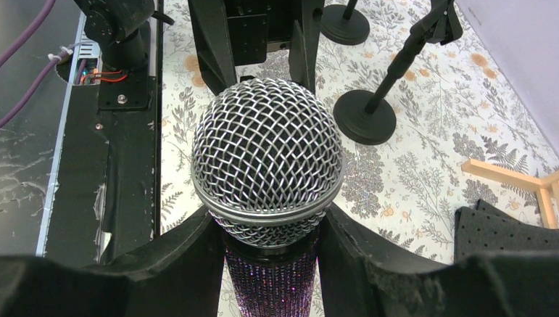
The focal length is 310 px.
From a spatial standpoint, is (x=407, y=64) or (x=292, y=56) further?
(x=407, y=64)

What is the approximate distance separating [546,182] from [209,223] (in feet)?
2.000

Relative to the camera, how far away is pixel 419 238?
453 millimetres

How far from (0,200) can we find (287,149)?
447mm

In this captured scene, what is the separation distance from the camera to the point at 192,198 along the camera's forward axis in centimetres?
42.0

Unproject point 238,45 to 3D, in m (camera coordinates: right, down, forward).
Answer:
(-0.034, -0.094, 0.260)

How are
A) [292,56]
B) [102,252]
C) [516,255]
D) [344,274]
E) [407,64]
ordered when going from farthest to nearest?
[407,64] > [102,252] > [292,56] > [344,274] > [516,255]

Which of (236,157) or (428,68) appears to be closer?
(236,157)

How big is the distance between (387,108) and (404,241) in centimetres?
22.7

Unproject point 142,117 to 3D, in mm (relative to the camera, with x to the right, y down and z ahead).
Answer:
(-206, -62, 466)

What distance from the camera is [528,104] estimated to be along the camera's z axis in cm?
65.3

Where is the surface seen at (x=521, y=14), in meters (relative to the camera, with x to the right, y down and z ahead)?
(0.508, -0.303, 0.666)

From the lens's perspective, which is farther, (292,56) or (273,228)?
(292,56)

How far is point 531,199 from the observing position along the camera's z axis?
0.528 m

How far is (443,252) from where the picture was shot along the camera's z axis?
1.476 feet

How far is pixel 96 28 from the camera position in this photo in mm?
407

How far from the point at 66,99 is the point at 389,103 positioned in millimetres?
533

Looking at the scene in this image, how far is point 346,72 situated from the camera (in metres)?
0.599

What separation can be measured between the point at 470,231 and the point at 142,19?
0.552m

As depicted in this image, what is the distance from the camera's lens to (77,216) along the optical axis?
378 millimetres

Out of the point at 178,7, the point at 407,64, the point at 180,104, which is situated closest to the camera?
the point at 407,64

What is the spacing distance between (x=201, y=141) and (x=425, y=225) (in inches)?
17.81

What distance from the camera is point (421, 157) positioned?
1.736ft
